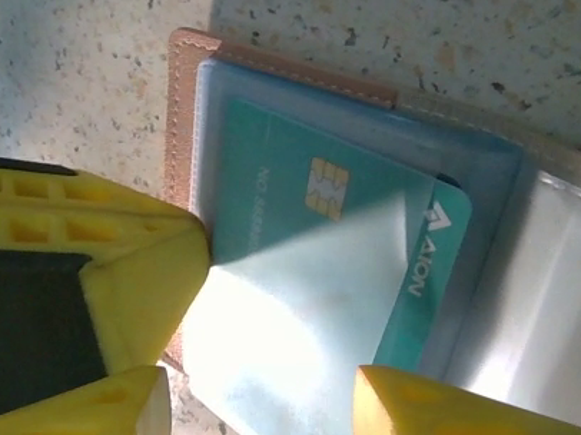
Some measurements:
Distance from the jaw tips to the teal plastic card located at (286,173) along the approach axis?
=> 3.7cm.
How far forward until the jaws are level with the brown wallet located at (182,109)?
=> 7.3cm.
Test item: indicate whether the brown wallet located at (182,109) is located left or right of the gripper.
=> Left.
